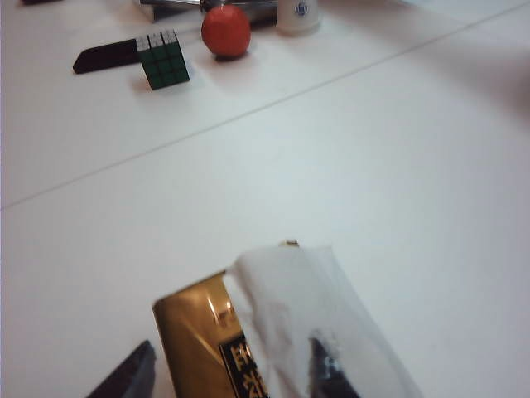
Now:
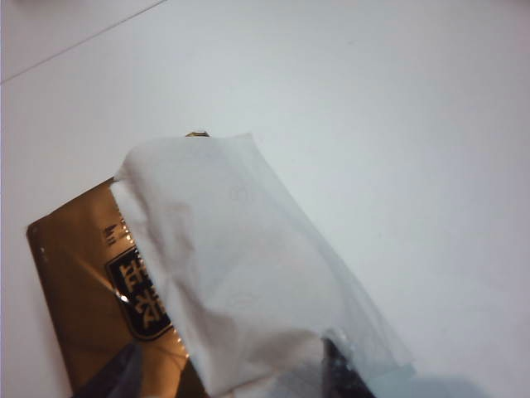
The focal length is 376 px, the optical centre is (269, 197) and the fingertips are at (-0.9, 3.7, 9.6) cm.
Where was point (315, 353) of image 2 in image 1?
out of view
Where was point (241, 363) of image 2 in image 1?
out of view
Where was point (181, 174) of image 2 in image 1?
[281, 279]
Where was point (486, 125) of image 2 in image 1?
out of view
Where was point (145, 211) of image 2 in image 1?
[251, 305]
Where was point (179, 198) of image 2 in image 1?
[280, 300]
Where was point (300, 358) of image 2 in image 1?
out of view
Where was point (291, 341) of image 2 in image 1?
out of view
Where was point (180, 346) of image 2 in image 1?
out of view
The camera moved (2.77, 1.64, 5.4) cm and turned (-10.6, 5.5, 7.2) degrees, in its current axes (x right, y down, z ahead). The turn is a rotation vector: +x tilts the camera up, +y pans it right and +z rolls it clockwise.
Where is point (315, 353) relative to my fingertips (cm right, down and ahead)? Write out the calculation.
In image 1: out of view, so can't triangulate
Estimated depth ≈ 11.7 cm
Right of the camera = (x - centre x) · depth / focal length = (315 - 269) · 11.7 / 376 = 1.4 cm
Down from the camera = (y - centre y) · depth / focal length = (353 - 197) · 11.7 / 376 = 4.9 cm
Offset = (right, down, depth) - fingertips = (1.4, 4.9, 11.7) - (-0.9, 3.7, 9.6) = (2.3, 1.2, 2.1) cm
Between the fingers? no
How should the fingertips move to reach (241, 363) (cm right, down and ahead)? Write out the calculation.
In image 1: out of view, so can't triangulate
Estimated depth ≈ 12.1 cm
Right of the camera = (x - centre x) · depth / focal length = (241 - 269) · 12.1 / 376 = -0.9 cm
Down from the camera = (y - centre y) · depth / focal length = (363 - 197) · 12.1 / 376 = 5.3 cm
Offset = (right, down, depth) - fingertips = (-0.9, 5.3, 12.1) - (-0.9, 3.7, 9.6) = (0.0, 1.6, 2.5) cm
Between the fingers? no
